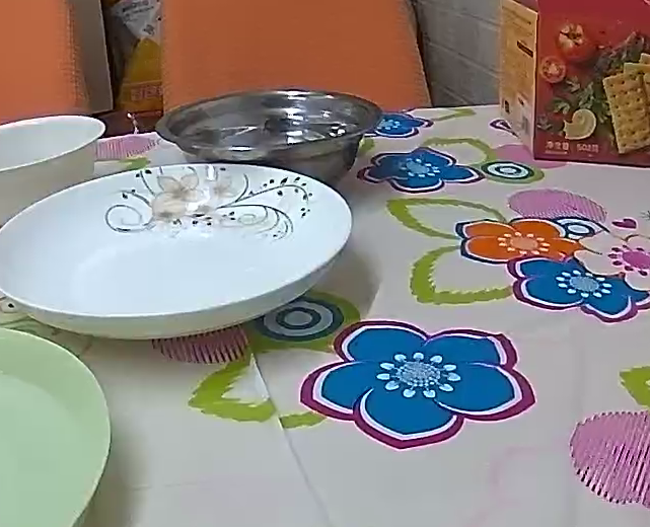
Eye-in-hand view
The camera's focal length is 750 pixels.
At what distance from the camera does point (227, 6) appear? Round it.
1.04 meters.
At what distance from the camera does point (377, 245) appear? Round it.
0.42 meters.
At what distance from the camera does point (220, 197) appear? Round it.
0.44 meters.
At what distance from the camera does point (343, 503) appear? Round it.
0.24 meters.
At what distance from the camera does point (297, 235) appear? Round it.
0.40 meters.
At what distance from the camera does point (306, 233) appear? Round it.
0.40 meters.
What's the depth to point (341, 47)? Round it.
1.07 meters.
